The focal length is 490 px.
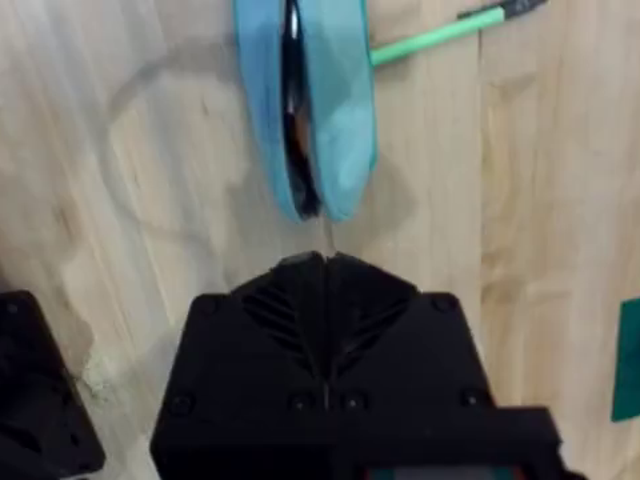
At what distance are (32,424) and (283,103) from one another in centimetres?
31.8

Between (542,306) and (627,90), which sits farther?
(542,306)

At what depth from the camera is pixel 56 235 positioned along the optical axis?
384mm

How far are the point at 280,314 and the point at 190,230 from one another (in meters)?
0.259

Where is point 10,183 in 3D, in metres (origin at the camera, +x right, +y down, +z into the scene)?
(-0.230, -0.042, 0.362)

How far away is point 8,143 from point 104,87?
82mm

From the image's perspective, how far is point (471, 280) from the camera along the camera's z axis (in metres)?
0.449

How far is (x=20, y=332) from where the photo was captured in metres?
0.400

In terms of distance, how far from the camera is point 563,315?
480mm

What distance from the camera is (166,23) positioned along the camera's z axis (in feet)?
1.085

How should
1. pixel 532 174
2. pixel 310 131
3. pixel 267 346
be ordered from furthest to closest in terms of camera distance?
1. pixel 532 174
2. pixel 310 131
3. pixel 267 346

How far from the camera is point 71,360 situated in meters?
0.432

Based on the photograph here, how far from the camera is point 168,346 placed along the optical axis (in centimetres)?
43.8

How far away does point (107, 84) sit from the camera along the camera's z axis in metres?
0.343

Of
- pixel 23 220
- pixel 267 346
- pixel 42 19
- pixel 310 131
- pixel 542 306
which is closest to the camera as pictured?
pixel 267 346

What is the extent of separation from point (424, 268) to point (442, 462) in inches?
13.74

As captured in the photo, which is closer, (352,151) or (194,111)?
(352,151)

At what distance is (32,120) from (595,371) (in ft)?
1.870

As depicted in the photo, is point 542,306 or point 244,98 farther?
point 542,306

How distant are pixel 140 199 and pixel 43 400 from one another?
19.3 centimetres

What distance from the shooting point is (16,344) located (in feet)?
1.322

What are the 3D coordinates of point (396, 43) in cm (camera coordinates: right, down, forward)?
(5.6, -14.3, 35.2)

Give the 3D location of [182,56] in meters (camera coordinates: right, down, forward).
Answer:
(-0.097, -0.129, 0.341)
